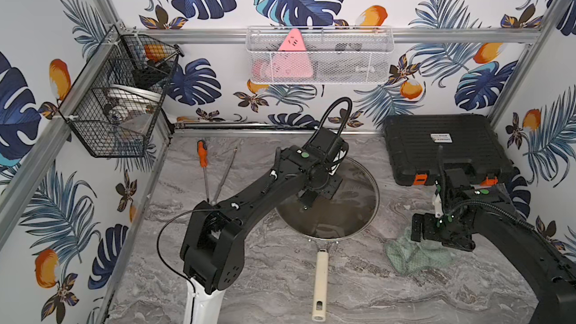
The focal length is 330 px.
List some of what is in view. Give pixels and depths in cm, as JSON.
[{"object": "pink triangular object", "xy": [292, 60], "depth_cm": 88.1}, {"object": "orange handled screwdriver", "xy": [202, 149], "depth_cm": 116.0}, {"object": "white mesh shelf basket", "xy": [348, 52], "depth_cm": 103.8}, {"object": "black wire basket", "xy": [122, 88], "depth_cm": 80.1}, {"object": "black tool case", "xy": [452, 149], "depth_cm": 111.4}]
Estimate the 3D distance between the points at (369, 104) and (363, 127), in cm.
11.7
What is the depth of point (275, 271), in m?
0.91
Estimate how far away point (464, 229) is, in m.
0.69
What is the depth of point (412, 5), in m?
0.90
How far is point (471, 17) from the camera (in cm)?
93.0
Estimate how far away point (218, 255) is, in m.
0.51
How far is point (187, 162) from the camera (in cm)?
115.4
